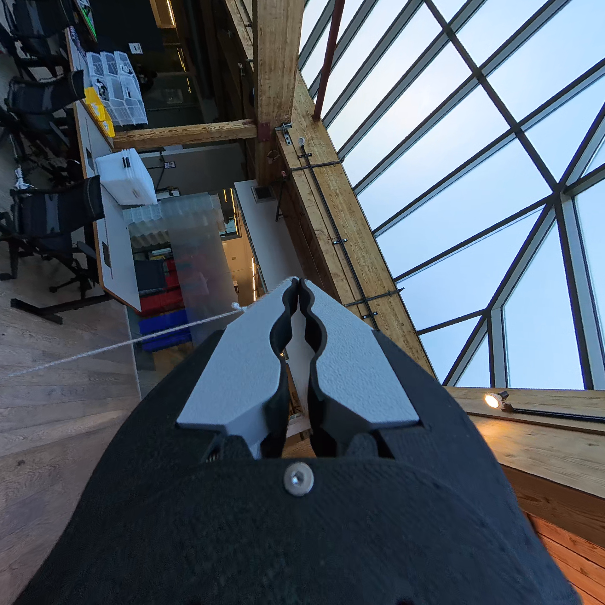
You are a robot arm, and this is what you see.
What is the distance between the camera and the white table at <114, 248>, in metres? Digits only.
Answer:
2.694
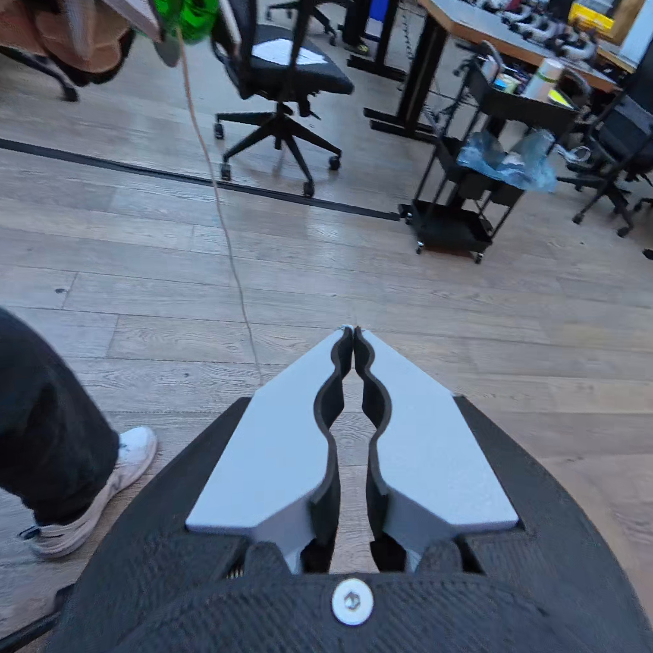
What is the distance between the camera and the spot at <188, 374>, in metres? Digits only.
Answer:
1.036
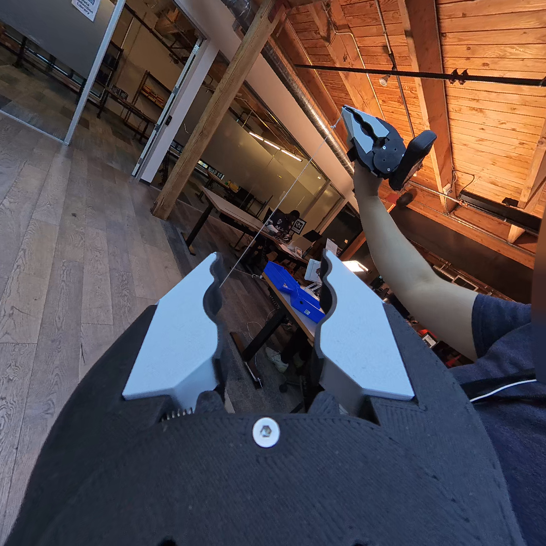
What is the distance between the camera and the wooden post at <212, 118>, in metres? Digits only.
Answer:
2.815
